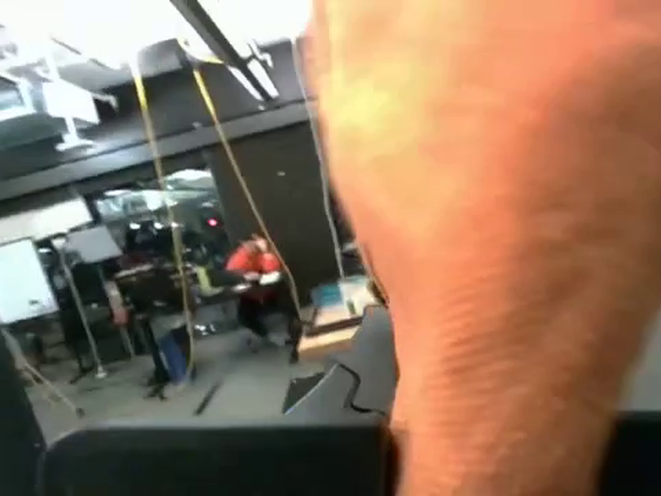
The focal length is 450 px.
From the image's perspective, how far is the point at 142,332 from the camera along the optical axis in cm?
391.3

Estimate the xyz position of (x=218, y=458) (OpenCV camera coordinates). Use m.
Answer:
(-0.009, 0.017, 0.036)

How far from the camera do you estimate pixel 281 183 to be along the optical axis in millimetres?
4383

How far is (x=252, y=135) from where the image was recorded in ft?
14.32

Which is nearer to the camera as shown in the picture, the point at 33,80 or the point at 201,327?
the point at 33,80

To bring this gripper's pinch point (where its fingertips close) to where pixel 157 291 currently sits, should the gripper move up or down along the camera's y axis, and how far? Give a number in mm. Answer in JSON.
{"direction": "down", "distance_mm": 326}

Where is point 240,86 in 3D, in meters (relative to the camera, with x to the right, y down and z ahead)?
(-0.861, -1.554, 4.341)

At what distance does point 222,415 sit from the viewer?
122.48 inches

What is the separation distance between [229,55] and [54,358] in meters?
3.86

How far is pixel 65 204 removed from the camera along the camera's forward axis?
443.1 cm

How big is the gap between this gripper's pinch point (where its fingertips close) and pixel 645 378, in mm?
2766

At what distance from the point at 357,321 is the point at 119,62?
131.39 inches

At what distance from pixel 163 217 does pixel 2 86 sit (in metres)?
1.61

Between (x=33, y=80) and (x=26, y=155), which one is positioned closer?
(x=33, y=80)

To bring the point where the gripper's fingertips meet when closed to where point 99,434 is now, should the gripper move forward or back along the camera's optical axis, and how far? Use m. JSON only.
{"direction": "back", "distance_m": 0.073}

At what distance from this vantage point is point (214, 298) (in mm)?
3694

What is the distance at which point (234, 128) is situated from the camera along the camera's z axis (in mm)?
4358

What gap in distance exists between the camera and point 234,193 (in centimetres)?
440.2

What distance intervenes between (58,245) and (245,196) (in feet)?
6.13

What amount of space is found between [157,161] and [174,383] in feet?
6.84

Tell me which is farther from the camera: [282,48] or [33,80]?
[282,48]

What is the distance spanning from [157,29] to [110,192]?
1.71 m

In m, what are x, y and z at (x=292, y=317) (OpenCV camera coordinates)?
(-0.343, 0.640, 4.129)

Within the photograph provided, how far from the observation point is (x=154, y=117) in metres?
4.38

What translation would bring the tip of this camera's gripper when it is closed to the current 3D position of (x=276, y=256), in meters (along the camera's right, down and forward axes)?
(-0.505, 0.062, 3.987)
